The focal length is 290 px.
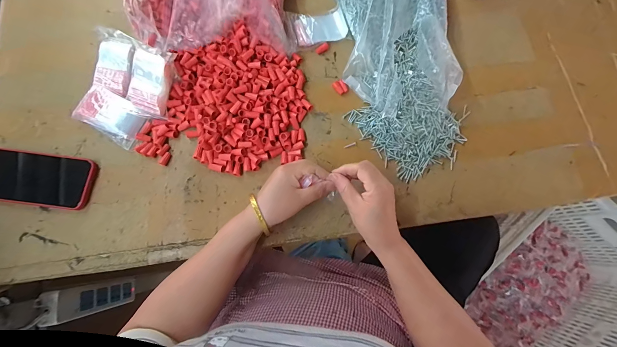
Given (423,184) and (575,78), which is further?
(575,78)

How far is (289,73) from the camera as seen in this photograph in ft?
1.602

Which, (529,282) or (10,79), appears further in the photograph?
(529,282)

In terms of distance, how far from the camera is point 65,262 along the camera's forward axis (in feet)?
1.404

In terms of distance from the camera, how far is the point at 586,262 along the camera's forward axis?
3.544ft

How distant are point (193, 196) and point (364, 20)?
39.7 cm

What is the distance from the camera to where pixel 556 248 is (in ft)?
3.537

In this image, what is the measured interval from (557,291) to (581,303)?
0.083 metres

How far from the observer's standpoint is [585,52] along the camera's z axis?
52.2 centimetres

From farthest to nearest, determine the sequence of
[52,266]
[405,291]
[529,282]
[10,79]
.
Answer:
[529,282]
[10,79]
[52,266]
[405,291]

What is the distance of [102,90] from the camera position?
1.586 feet

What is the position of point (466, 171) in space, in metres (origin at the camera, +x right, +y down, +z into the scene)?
(0.252, -0.004, 0.461)

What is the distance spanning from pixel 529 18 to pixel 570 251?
0.975 metres

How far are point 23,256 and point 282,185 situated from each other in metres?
0.410

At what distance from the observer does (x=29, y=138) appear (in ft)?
1.567

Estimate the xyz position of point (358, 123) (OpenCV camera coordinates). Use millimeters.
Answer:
(83, -83, 483)

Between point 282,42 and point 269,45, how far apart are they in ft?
0.080

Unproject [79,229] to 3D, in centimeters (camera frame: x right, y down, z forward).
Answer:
(-35.1, 8.6, 44.4)

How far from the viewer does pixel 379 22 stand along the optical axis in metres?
0.494

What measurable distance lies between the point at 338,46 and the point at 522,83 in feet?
1.071

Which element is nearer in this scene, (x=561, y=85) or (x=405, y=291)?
(x=405, y=291)

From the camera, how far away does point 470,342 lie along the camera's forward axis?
0.328 metres

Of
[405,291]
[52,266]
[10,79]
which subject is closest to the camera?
[405,291]
